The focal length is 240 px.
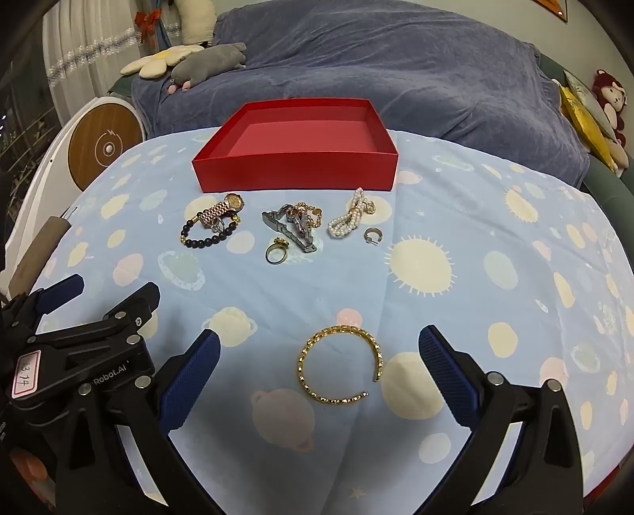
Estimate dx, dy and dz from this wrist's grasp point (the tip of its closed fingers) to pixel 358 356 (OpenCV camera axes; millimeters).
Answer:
(28, 34, 33)

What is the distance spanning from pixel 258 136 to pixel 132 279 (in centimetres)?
31.4

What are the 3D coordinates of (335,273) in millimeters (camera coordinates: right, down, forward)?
(16, 14, 207)

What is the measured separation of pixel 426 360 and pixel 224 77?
1.257m

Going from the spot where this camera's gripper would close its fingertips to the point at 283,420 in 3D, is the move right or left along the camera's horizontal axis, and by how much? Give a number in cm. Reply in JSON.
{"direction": "left", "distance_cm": 2.3}

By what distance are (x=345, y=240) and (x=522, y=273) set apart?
201 mm

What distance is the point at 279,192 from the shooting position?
0.922 ft

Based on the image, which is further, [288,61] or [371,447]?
[288,61]

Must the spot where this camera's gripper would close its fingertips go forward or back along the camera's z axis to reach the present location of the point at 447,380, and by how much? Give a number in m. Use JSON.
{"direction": "back", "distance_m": 0.051}

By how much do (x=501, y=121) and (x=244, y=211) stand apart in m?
0.959

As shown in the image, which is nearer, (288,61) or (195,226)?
(195,226)

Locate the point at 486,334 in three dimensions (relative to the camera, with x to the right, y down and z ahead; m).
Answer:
(0.142, 0.065, 0.161)

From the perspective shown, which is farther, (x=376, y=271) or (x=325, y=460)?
(x=376, y=271)

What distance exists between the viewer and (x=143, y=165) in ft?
1.235

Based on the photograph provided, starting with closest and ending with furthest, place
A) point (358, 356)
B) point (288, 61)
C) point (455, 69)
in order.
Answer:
point (358, 356) < point (455, 69) < point (288, 61)

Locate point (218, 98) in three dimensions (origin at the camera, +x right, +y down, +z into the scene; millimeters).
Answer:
(-409, -663, 797)

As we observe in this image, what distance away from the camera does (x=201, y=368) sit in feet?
0.282

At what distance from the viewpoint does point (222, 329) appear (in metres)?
0.176

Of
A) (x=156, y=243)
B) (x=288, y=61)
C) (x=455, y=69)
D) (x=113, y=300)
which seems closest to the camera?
(x=113, y=300)

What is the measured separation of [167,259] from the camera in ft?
0.732

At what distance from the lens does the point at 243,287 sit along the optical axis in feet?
0.657

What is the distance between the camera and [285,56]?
95.1cm

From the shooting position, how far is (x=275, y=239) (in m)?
0.222

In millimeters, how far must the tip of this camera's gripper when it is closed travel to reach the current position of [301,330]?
51

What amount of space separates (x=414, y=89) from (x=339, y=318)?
0.870 meters

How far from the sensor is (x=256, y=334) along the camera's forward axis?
0.174 meters

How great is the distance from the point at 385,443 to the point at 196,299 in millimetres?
187
